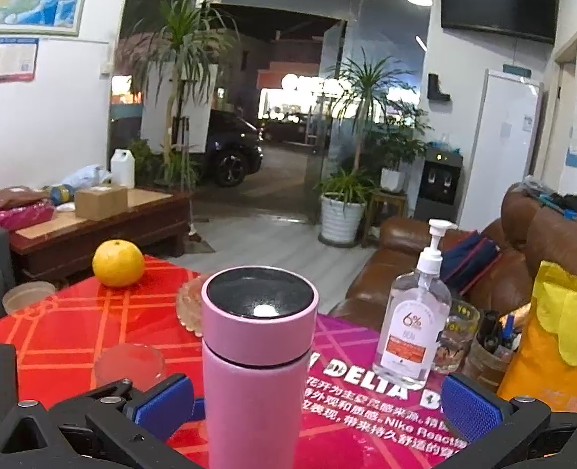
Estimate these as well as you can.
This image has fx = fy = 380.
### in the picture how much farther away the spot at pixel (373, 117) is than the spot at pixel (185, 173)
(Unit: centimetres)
69

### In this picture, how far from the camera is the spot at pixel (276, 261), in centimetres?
291

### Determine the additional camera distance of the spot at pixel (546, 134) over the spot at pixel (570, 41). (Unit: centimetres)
80

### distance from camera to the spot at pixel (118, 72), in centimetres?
273

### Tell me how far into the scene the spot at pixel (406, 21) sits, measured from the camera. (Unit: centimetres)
344

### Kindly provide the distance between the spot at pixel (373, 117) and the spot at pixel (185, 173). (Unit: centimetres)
196

